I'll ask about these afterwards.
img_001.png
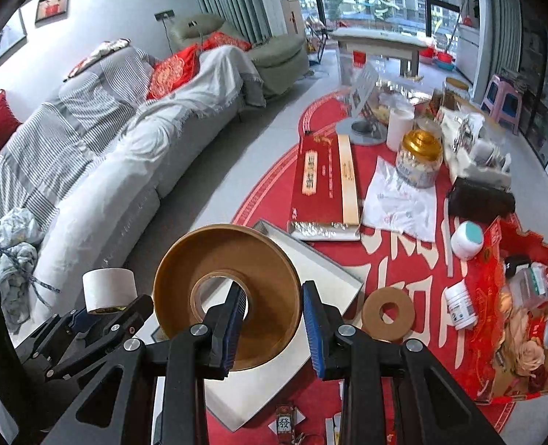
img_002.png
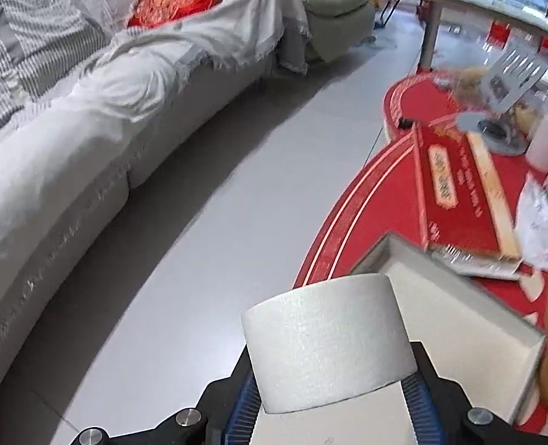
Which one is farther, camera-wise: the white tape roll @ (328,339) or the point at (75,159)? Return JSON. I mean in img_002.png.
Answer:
{"result": "point at (75,159)"}
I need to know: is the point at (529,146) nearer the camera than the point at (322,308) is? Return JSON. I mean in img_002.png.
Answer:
{"result": false}
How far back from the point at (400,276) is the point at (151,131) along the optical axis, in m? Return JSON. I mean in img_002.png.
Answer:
{"result_m": 0.523}
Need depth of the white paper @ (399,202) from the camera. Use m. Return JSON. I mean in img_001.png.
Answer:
{"result_m": 0.391}
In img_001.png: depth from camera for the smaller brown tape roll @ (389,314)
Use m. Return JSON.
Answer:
{"result_m": 0.288}
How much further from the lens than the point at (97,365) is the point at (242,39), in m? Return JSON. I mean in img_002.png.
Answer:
{"result_m": 0.356}
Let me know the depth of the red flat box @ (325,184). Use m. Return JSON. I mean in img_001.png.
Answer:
{"result_m": 0.431}
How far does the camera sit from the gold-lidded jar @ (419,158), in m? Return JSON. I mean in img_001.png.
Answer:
{"result_m": 0.360}
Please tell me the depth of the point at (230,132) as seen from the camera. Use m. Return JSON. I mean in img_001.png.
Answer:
{"result_m": 1.494}
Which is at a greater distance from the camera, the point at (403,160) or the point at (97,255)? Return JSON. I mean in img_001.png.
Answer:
{"result": "point at (97,255)"}
